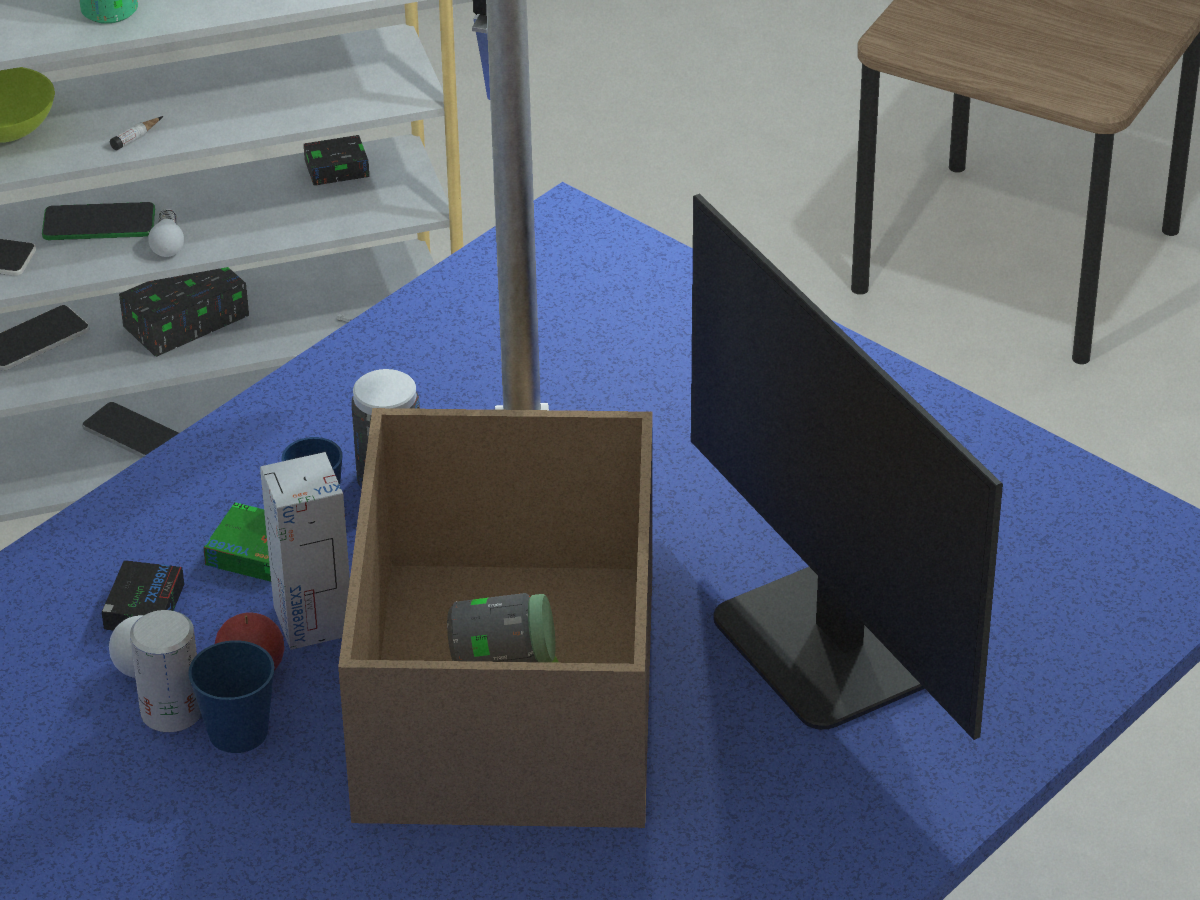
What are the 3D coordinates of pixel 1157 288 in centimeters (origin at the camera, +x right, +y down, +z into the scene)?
(89.0, -25.8, 534.2)

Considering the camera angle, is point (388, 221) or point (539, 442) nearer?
point (539, 442)

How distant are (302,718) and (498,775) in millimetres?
274

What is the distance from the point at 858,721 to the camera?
3520mm

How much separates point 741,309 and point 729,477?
9.64 inches

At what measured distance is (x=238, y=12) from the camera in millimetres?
4534

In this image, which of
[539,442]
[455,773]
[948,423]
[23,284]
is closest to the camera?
[455,773]

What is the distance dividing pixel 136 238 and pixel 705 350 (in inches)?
56.34

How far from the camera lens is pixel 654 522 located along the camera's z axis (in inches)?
148.25

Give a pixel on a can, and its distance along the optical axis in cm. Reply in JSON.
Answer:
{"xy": [165, 670], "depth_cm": 345.3}

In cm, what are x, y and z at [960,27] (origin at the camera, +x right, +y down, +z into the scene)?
(54.9, -64.3, 509.0)

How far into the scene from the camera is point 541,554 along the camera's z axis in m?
3.692

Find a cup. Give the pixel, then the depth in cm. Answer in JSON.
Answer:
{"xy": [234, 693], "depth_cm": 352.3}

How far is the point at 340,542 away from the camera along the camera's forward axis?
3.539 m

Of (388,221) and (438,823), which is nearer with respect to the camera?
(438,823)

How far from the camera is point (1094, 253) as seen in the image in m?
5.057

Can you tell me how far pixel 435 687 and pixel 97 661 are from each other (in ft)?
1.617

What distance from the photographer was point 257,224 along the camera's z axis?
4.818 metres

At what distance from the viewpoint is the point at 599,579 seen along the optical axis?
12.103 feet
